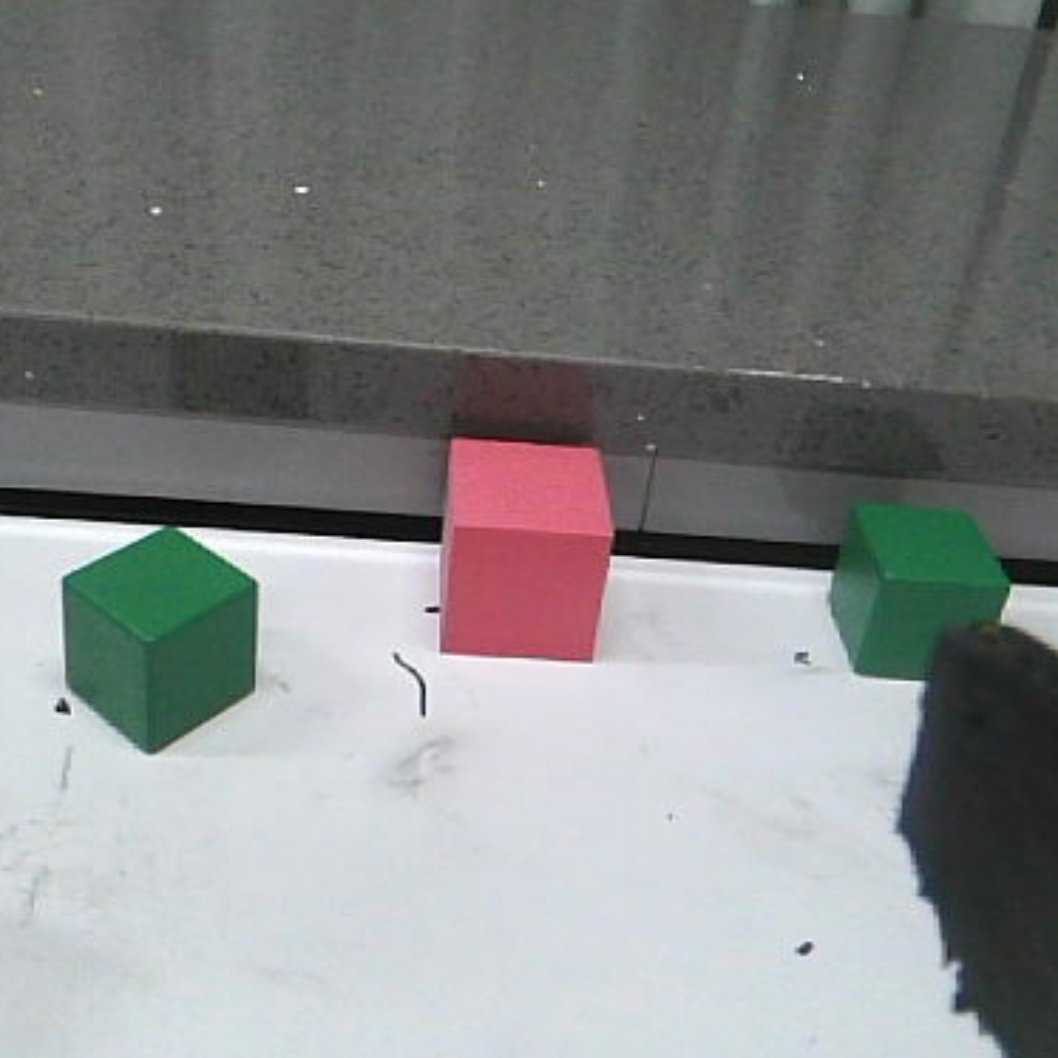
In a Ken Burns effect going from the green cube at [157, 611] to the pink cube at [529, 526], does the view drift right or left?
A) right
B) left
A
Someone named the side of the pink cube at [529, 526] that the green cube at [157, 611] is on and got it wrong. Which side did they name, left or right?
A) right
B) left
A
